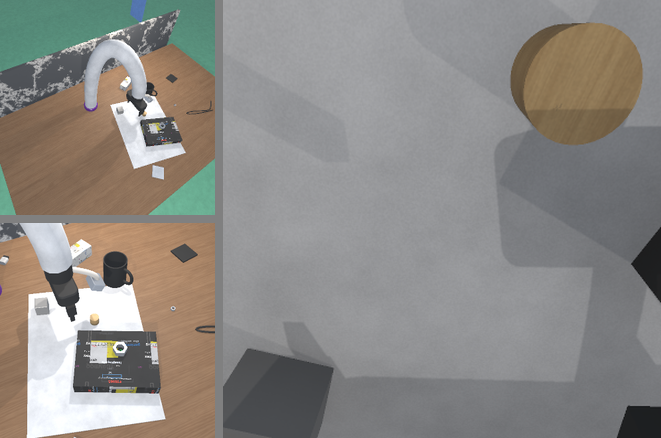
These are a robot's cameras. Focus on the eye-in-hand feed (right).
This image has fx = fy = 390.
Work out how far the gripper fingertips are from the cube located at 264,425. 2.8 inches.
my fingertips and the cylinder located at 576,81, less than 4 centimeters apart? No.
